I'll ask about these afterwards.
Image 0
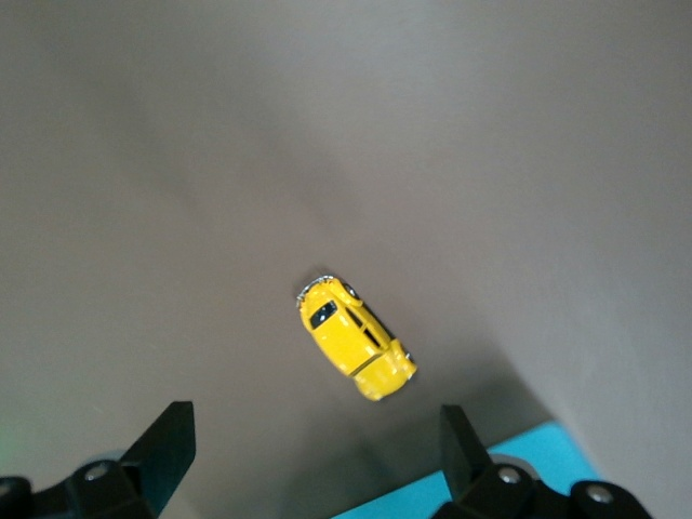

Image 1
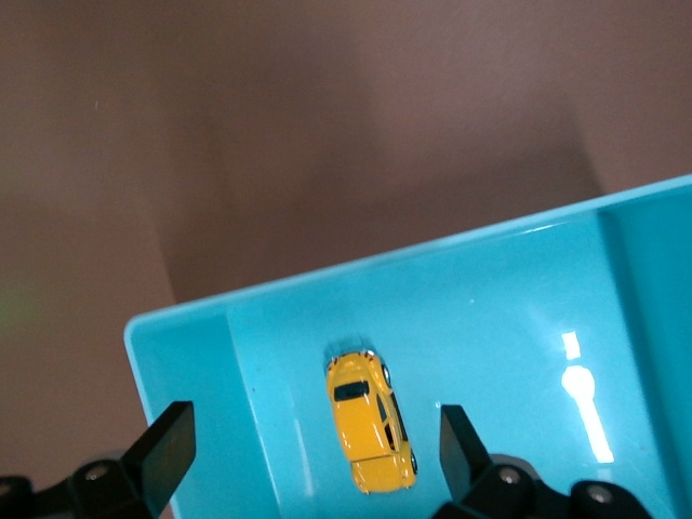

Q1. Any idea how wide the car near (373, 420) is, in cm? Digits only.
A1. 4.8

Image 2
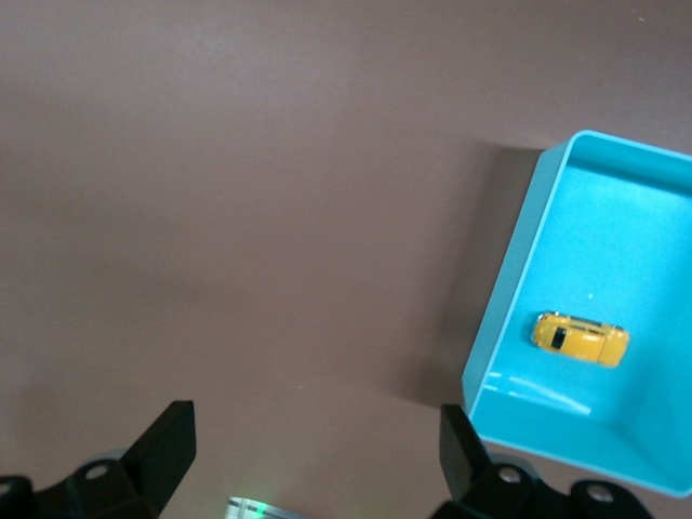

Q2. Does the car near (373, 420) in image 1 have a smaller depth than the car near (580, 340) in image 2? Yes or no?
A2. Yes.

